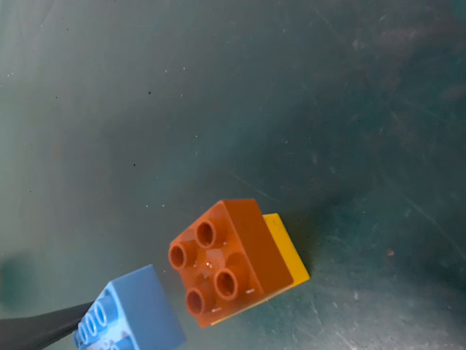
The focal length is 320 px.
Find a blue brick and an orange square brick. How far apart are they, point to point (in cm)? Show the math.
Blue brick: at (129, 332), depth ≈ 11.8 cm
Orange square brick: at (227, 261), depth ≈ 10.2 cm
Offset across the image ≈ 4.3 cm
Depth offset = 11.8 - 10.2 = 1.6 cm
Distance = sqrt(offset across the image^2 + depth offset^2) = sqrt(4.3^2 + 1.6^2) = 4.6 cm
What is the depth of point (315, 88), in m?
0.140
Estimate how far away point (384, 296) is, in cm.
12.3
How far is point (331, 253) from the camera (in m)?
0.137
